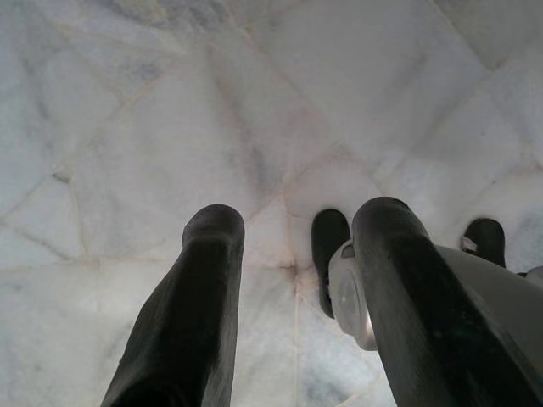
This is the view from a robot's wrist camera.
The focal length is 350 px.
<question>Determine the distance from the spot at (528, 72) to the spot at (257, 113). Measure in cm.</question>
<answer>approx. 47.1 centimetres</answer>
<question>Distance, the spot at (489, 185) to the spot at (138, 220), in cm?</question>
<answer>approx. 61.6 centimetres</answer>
<question>Not the pixel distance, the real one: how far is the spot at (55, 340) from the spot at (75, 310), in cm?</question>
<answer>approx. 6.6 centimetres</answer>
<question>Tell me how far into the scene the spot at (55, 340) sits, measured from the camera. Measure in cm.</question>
<answer>approx. 61.6 centimetres</answer>
<question>Depth of the spot at (489, 185) from the viewer, in cm?</question>
<answer>approx. 59.6 centimetres</answer>
<question>Need depth of the spot at (528, 72) from the camera. Measure in cm.</question>
<answer>approx. 59.1 centimetres</answer>
